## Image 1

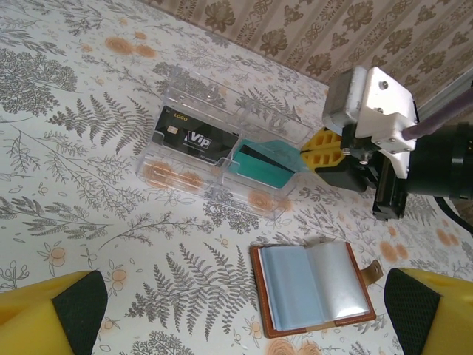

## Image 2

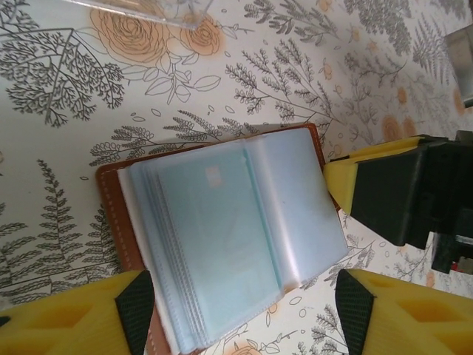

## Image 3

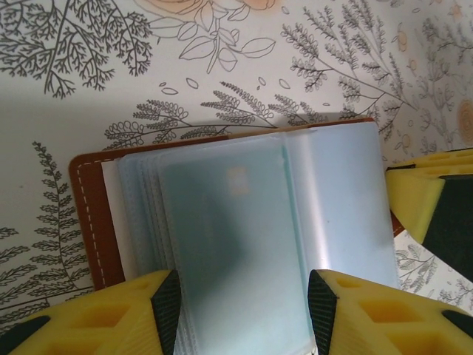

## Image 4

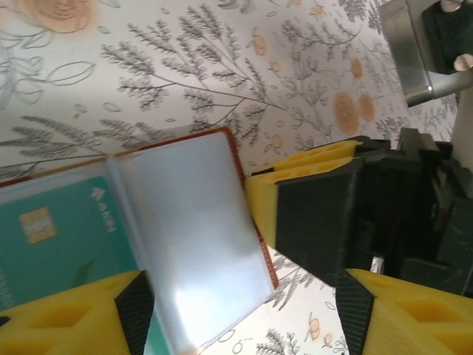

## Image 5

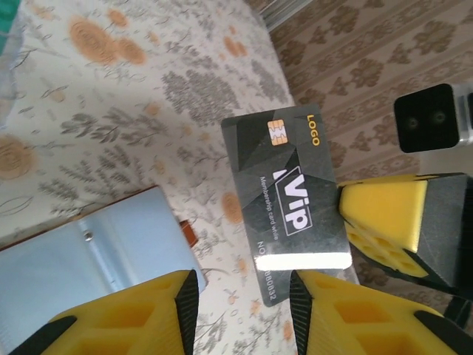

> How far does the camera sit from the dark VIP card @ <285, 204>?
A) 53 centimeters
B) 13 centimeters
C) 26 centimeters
B
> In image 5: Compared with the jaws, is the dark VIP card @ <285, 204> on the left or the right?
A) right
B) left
A
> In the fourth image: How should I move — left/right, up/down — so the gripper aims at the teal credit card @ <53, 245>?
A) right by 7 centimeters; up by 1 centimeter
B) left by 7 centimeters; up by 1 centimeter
B
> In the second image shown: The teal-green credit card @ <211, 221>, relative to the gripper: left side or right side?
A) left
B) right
A
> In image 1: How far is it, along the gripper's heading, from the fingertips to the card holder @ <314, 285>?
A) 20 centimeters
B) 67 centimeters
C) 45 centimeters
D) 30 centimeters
A
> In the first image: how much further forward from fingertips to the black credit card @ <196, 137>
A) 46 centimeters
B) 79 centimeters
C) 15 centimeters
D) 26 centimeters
D
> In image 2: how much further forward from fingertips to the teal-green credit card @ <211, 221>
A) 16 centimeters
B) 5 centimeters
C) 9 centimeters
B
